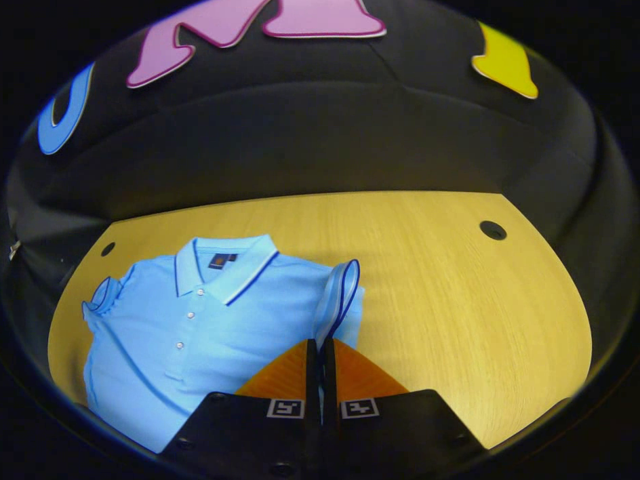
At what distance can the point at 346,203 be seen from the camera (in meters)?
0.376

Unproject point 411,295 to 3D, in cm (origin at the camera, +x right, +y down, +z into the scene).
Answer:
(10.0, 6.8, 21.5)

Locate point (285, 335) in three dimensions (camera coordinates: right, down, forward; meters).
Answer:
(-0.036, 0.111, 0.203)

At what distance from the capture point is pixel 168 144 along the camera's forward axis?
270 mm

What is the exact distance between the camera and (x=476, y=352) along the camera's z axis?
0.477 feet

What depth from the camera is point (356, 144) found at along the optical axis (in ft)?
1.024

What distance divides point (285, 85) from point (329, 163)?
0.167 m

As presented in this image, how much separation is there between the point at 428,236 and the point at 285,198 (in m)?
0.271

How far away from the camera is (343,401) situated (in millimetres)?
66

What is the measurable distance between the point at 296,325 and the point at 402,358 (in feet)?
0.371

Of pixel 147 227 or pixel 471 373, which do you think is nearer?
pixel 471 373

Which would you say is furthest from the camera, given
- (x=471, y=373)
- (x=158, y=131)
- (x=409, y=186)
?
(x=409, y=186)

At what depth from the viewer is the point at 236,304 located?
0.779 ft

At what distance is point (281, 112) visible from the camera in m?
0.260

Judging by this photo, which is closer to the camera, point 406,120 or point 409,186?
point 406,120

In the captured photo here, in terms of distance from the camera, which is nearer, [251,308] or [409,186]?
[251,308]

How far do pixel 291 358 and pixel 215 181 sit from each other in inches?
14.78

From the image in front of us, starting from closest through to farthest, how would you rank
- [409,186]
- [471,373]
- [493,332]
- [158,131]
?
[471,373] < [493,332] < [158,131] < [409,186]

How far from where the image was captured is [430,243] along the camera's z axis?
0.276 metres

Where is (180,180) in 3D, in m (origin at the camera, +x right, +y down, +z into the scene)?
(-0.272, -0.136, 0.350)

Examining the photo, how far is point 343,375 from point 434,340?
13.2 centimetres

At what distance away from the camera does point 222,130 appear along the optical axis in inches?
10.71

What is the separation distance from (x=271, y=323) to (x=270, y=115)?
310mm
